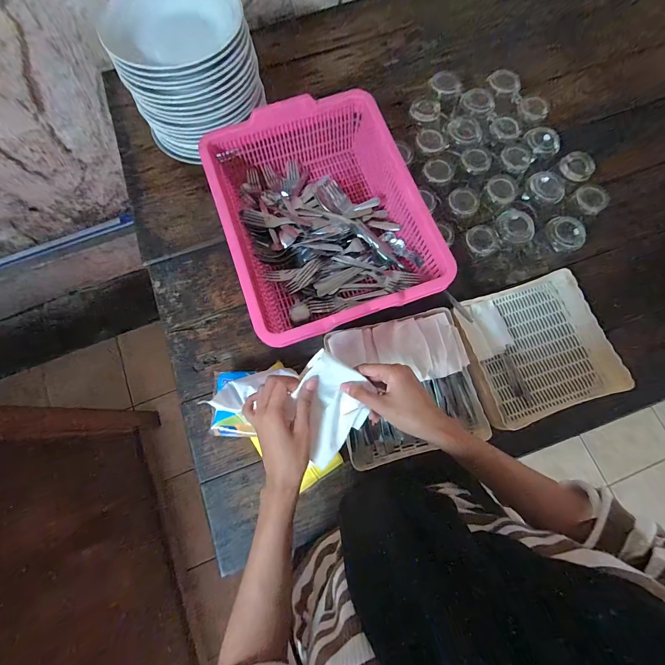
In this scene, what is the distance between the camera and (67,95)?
2.715 ft

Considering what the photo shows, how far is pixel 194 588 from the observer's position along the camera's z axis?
0.996 m

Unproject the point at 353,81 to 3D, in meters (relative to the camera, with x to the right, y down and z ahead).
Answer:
(0.050, -0.594, 0.781)

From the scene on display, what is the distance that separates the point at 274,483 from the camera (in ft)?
1.139

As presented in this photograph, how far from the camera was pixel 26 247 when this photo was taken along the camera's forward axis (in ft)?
3.950

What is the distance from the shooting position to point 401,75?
2.641ft

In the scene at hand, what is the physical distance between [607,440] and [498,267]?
1.102 meters

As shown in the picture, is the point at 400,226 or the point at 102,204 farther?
the point at 102,204

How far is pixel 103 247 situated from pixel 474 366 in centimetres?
146.2

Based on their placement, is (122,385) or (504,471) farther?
(122,385)

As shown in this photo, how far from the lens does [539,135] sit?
0.605 m

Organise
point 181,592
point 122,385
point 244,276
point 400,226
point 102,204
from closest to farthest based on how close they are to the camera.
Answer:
1. point 244,276
2. point 400,226
3. point 181,592
4. point 102,204
5. point 122,385

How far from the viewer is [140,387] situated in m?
1.308

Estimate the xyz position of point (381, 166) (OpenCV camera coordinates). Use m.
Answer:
(0.085, -0.291, 0.579)

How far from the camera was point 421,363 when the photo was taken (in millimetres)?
499

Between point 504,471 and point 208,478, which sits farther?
point 208,478

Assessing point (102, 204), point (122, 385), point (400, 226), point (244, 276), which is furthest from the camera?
point (122, 385)

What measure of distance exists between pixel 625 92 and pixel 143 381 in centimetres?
174.3

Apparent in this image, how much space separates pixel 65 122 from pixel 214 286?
0.738 metres

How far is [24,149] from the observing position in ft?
2.977

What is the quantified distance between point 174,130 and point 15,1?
421 millimetres

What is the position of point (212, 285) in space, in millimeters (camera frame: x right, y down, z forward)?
(-227, -89, 622)

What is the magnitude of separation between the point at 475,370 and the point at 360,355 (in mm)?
185
